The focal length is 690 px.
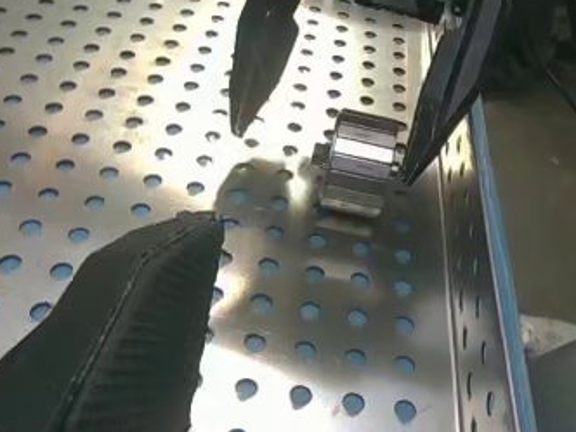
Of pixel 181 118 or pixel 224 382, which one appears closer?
pixel 224 382

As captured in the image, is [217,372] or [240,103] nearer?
[217,372]

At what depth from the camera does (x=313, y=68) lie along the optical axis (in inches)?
12.36

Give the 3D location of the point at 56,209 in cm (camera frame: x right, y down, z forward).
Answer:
(-7.4, -0.3, 23.4)

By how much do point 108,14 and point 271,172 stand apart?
0.126 m

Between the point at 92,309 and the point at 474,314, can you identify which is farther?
the point at 474,314

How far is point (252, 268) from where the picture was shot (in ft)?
0.741

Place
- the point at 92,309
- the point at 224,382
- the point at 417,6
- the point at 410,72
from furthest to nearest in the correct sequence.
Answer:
the point at 410,72 → the point at 417,6 → the point at 224,382 → the point at 92,309

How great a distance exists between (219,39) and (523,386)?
0.212 metres

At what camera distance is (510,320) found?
190mm

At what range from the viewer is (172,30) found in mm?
319

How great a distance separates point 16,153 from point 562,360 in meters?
0.313

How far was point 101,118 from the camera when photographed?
0.269 m

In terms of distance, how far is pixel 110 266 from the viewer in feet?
0.262

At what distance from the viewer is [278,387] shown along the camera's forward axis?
0.196m

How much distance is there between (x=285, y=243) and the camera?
0.770ft

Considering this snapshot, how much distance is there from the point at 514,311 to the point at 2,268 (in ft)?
0.499

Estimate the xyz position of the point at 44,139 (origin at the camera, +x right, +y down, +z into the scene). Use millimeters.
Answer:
(-87, -28, 258)

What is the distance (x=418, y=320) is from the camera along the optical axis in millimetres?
220

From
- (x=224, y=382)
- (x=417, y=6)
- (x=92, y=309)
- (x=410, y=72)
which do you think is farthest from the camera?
(x=410, y=72)

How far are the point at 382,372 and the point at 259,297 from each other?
0.045m

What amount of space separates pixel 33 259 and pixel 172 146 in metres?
0.067

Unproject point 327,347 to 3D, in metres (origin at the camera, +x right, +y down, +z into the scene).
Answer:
(0.012, 0.039, 0.207)
